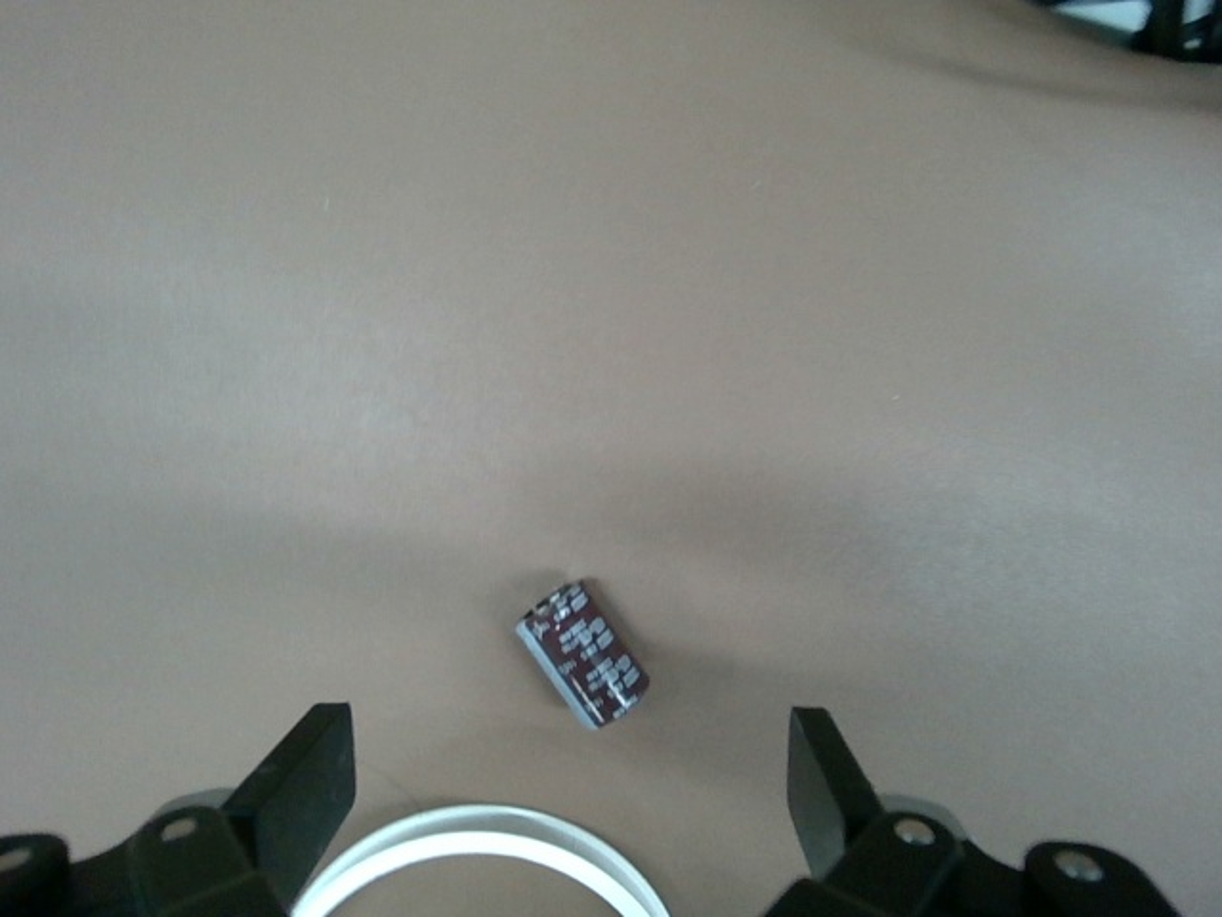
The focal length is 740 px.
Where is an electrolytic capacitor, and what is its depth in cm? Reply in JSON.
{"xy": [583, 656], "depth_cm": 25.8}
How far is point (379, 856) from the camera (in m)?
0.262
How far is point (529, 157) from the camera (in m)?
0.282
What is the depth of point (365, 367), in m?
0.281
